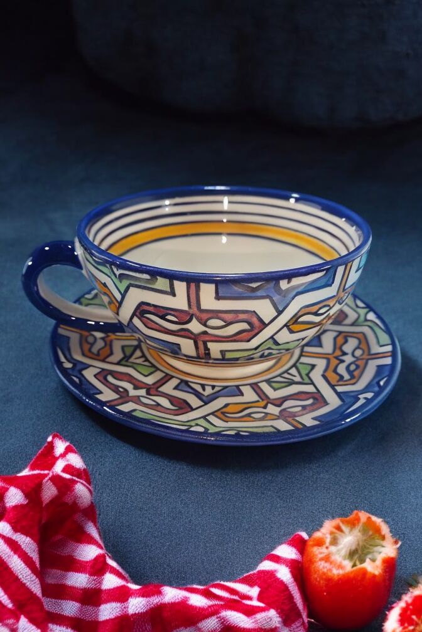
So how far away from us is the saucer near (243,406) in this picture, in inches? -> ~18.0 in.
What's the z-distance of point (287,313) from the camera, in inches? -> ~17.6 in.
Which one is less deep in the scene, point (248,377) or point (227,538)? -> Point (227,538).
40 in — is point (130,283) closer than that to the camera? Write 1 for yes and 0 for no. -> 1
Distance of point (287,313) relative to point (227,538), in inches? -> ~3.8 in.
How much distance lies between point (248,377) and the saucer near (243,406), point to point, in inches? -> ~1.0 in.
